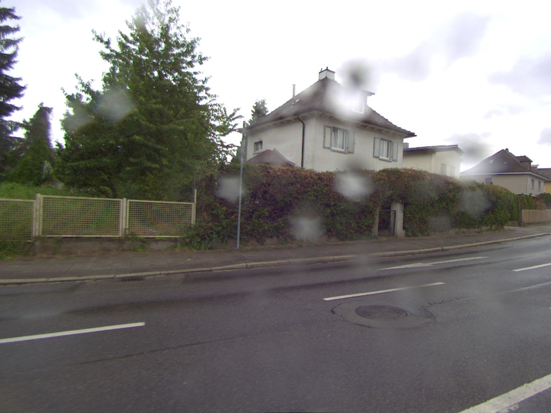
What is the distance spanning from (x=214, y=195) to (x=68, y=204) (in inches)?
159

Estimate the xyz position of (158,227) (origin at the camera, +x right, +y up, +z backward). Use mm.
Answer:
(-3510, -611, -10488)

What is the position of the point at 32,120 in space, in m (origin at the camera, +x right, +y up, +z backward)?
(-19.72, 6.73, -29.20)

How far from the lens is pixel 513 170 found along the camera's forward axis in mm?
45626

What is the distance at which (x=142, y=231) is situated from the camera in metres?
10.1

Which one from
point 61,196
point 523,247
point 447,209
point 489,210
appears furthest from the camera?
point 489,210

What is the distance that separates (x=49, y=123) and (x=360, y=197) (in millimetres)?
29327

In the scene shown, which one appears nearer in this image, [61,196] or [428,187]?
[61,196]

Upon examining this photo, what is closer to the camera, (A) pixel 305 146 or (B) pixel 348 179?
(B) pixel 348 179

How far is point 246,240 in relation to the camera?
1097cm

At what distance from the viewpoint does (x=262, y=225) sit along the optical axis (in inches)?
449

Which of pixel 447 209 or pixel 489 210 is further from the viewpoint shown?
pixel 489 210

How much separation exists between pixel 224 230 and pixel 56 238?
4.40m

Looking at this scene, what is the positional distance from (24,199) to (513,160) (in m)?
55.3

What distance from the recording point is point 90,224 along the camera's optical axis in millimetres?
9734

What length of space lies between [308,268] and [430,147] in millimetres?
29155

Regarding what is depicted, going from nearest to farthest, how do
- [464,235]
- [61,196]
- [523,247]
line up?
[61,196] → [523,247] → [464,235]

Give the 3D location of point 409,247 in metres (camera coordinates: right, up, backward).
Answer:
(4.61, -1.34, -11.34)

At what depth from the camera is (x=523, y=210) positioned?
25036 millimetres

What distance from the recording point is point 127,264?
7.86 m

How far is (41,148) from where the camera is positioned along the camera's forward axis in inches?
1136

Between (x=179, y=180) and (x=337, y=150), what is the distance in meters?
11.6

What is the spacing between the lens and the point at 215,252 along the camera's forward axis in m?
9.15
